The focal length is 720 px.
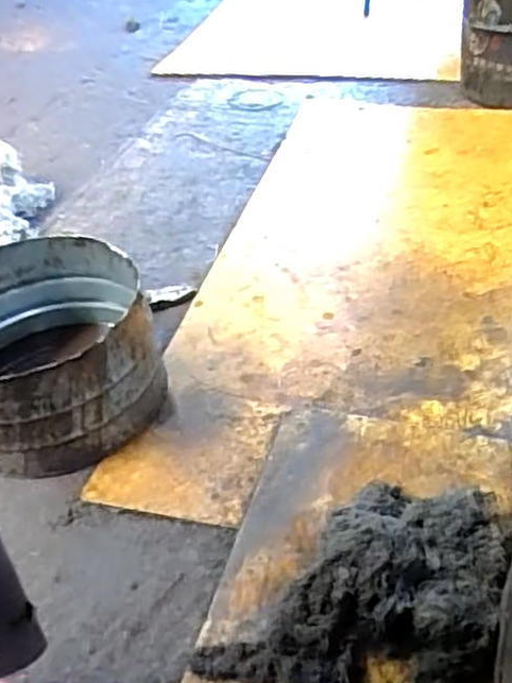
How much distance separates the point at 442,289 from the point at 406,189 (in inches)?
11.35

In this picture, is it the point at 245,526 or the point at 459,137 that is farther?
the point at 459,137

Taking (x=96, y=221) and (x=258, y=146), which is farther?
(x=258, y=146)

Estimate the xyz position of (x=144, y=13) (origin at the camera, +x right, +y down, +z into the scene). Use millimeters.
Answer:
(-307, -916, 2054)

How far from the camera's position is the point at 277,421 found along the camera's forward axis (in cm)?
83.6

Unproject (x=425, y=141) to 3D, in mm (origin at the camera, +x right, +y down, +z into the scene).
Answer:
(319, -375, 1337)

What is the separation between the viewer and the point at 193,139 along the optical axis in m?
1.412

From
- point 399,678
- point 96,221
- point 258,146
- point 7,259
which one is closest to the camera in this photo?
point 399,678

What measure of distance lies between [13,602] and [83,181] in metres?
1.030

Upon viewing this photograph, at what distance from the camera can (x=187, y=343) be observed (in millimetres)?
957

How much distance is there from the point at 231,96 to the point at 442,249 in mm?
734

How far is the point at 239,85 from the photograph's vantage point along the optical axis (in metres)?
1.632

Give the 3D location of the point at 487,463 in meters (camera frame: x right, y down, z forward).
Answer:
(0.249, 0.132, 0.754)

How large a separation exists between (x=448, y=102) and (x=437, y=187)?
0.342 meters

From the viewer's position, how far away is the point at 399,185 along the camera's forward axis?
122.7cm

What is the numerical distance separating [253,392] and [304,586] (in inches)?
12.14

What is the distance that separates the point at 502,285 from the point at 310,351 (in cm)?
30.2

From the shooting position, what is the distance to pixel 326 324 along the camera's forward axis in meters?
0.958

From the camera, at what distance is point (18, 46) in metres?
2.096

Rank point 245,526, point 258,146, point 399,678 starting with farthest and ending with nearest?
point 258,146 → point 245,526 → point 399,678

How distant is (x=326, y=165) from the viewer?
51.33 inches

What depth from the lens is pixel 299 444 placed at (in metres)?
0.800

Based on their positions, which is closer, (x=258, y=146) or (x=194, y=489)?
(x=194, y=489)
